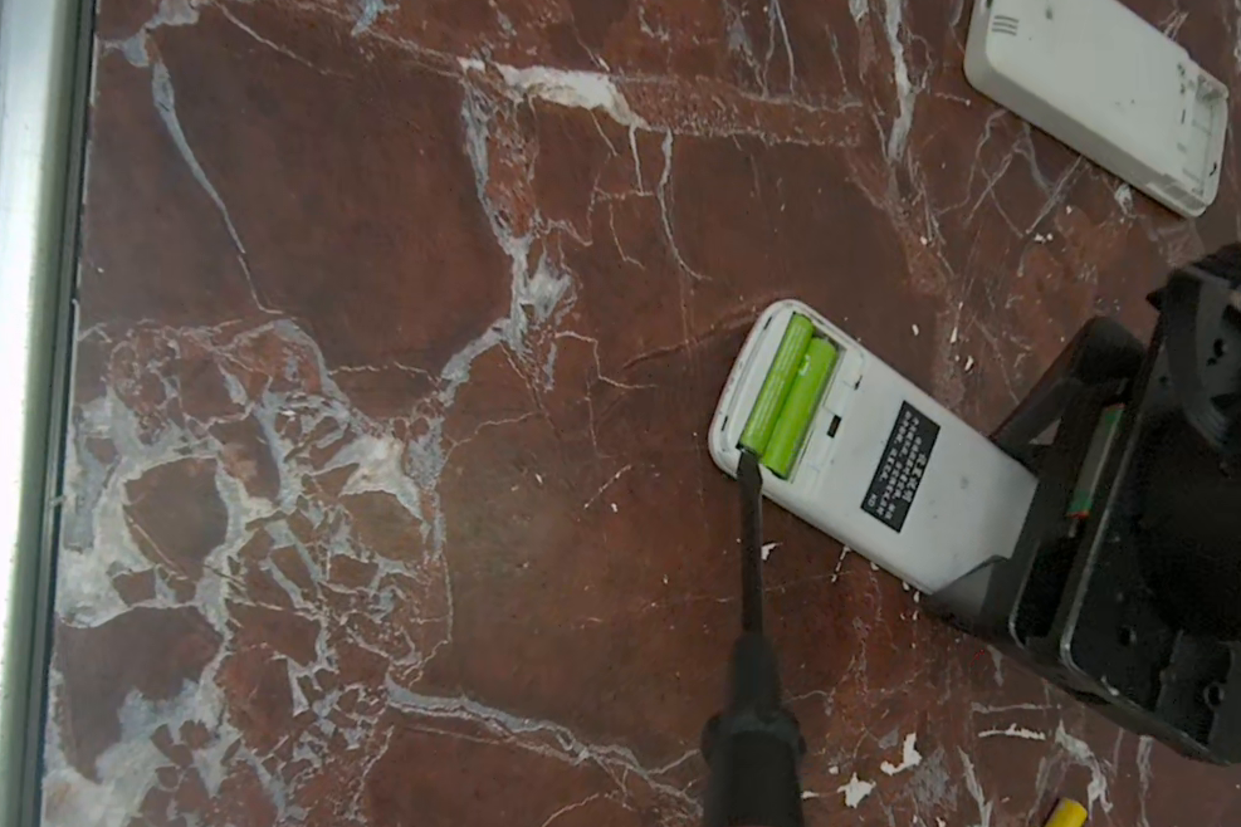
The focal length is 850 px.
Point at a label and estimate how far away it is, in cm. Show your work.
Location: (894, 484)
Edges: (880, 521), (922, 413)
Apparent span = √((922 − 880)² + (521 − 413)²) = 116 px
True span ≈ 3.6 cm
Distance = focal length × true span ÷ apparent span = 850 × 3.6 ÷ 116 = 26.4 cm
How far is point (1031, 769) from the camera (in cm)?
32.2
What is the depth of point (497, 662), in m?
0.237
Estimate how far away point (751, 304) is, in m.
0.275
